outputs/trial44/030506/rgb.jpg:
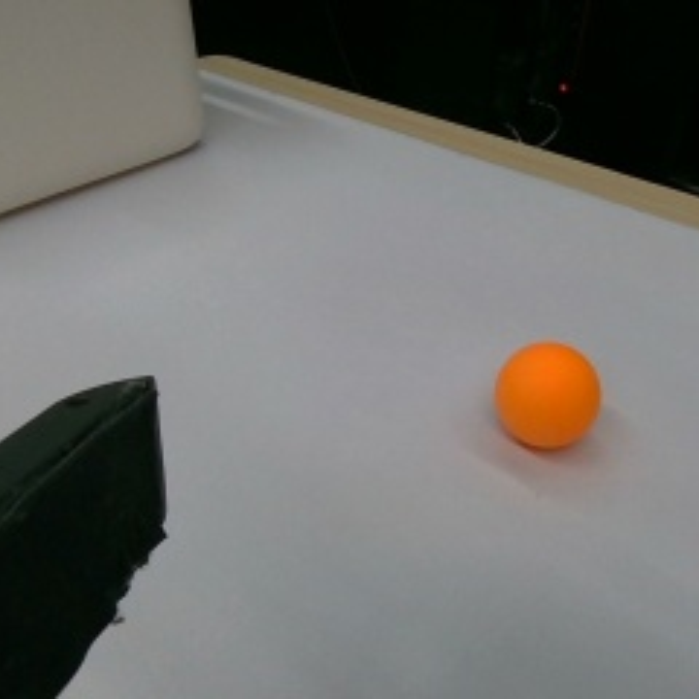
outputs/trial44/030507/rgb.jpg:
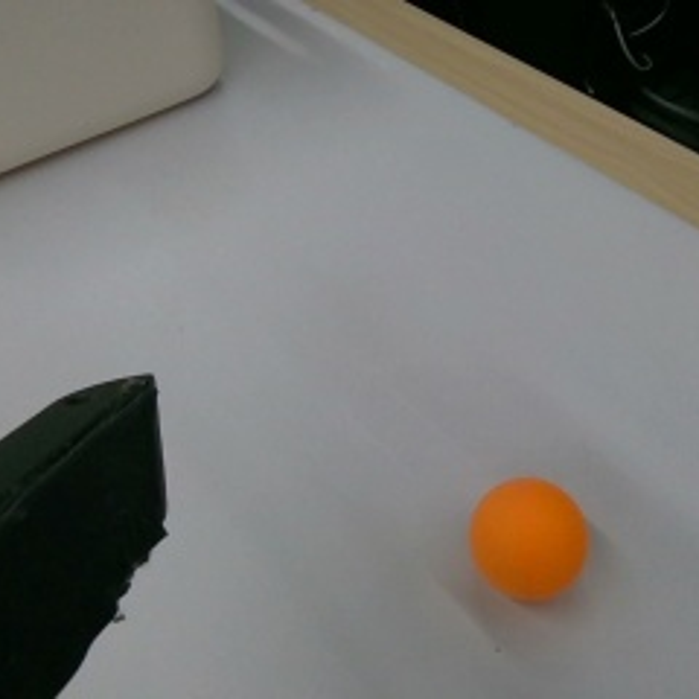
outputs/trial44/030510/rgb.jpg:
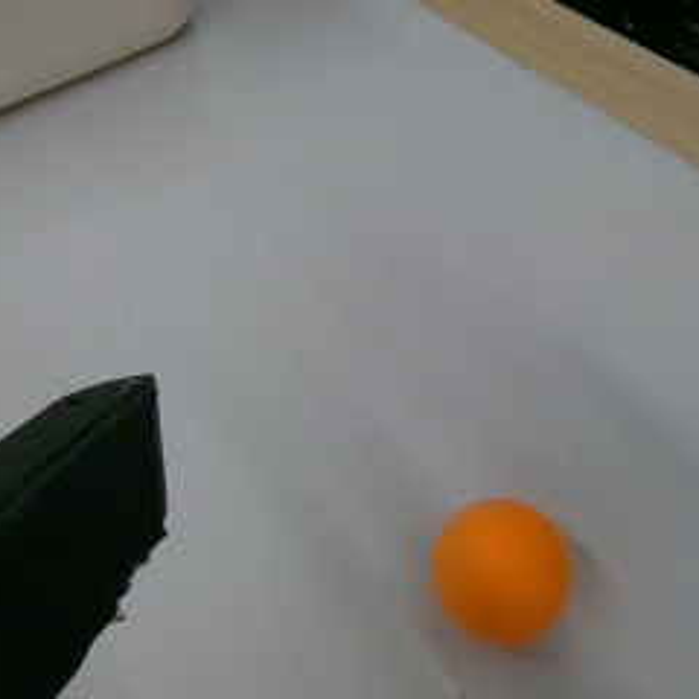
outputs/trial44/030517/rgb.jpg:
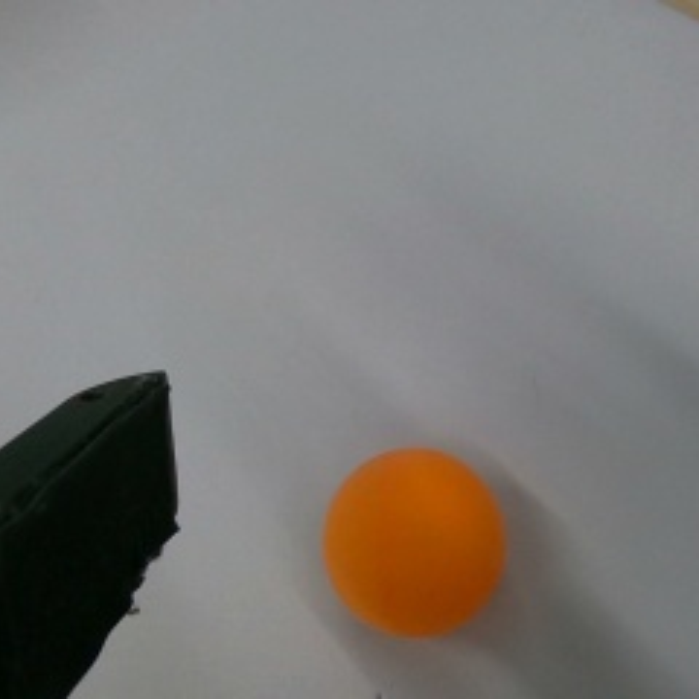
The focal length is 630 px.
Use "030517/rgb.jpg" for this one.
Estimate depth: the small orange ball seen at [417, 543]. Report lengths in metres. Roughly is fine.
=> 0.12 metres
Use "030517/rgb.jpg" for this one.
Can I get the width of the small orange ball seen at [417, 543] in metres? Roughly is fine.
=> 0.04 metres
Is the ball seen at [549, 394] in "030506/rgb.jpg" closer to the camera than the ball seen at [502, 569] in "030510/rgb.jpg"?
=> No
